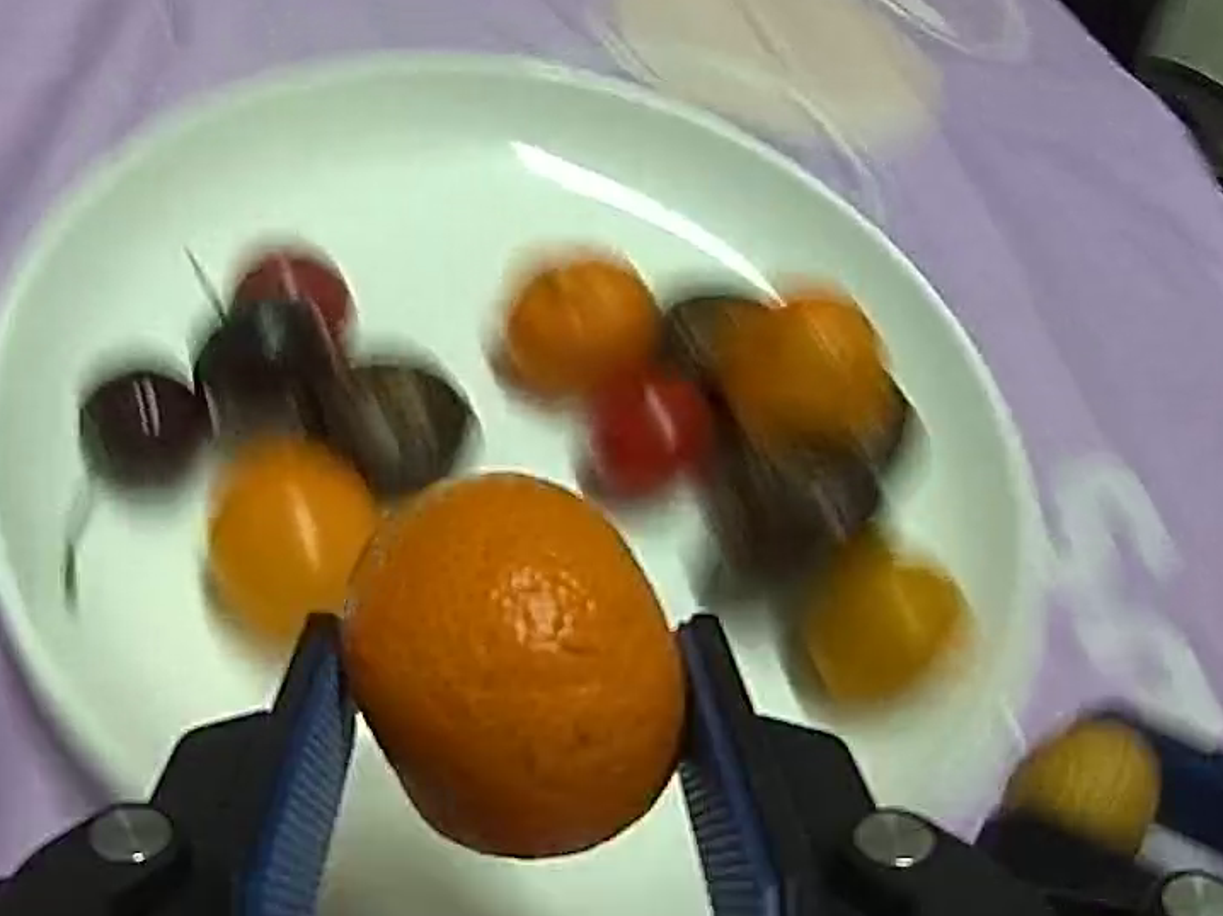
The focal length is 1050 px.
Let's figure out how wide the big orange @ (511, 656) is.
A) 0.6 inches B) 0.3 inches C) 2.8 inches D) 1.3 inches
Answer: D
I'd like to know which is nearer the camera: the white plate or the big orange @ (511, 656).
A) the white plate B) the big orange
Answer: B
